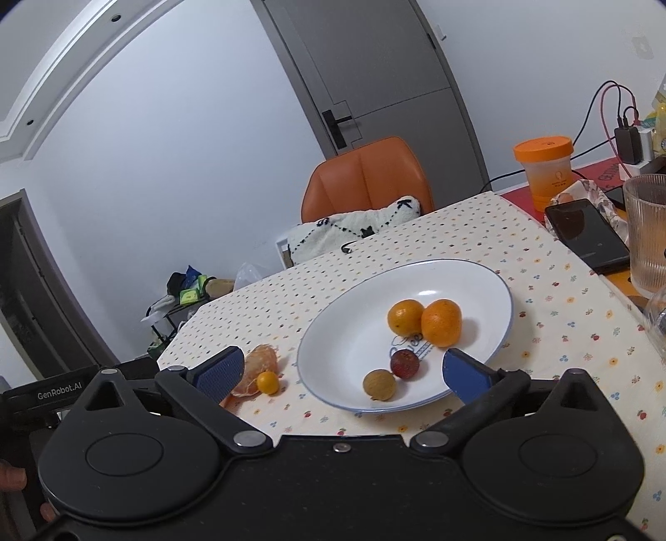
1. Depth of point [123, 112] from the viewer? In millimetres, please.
1508 mm.
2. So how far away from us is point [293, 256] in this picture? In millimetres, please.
1025 mm.
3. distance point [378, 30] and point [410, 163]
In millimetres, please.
1132 mm.
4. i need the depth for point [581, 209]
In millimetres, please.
320 mm.
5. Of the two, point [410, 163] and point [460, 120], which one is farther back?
Point [460, 120].
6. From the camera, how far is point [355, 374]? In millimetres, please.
281 mm.
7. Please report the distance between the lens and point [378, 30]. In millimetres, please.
1335 mm.
